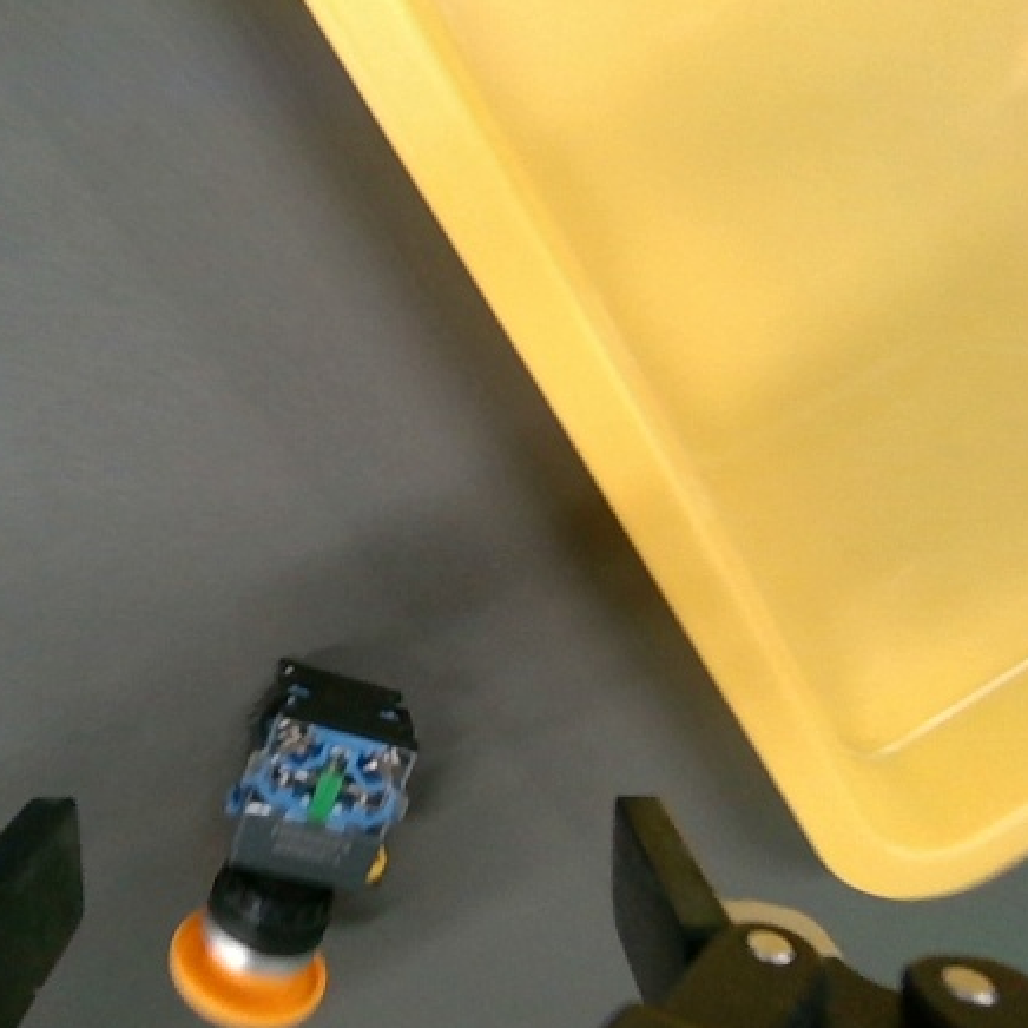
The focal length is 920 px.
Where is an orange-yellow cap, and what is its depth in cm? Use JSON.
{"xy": [236, 1000], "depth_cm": 20.9}
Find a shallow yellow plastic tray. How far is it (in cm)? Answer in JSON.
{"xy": [788, 203], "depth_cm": 20.0}
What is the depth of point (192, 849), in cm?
23.3
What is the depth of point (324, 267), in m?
0.195
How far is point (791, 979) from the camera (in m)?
0.098
